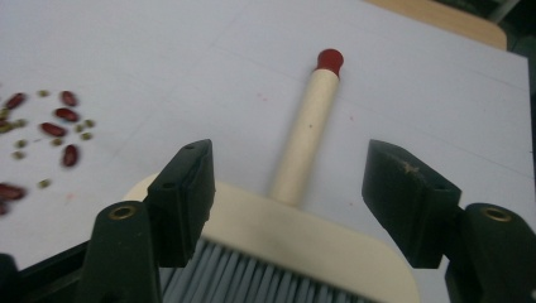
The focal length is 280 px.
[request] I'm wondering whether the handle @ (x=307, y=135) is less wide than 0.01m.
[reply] no
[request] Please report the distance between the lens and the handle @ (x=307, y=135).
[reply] 0.201m
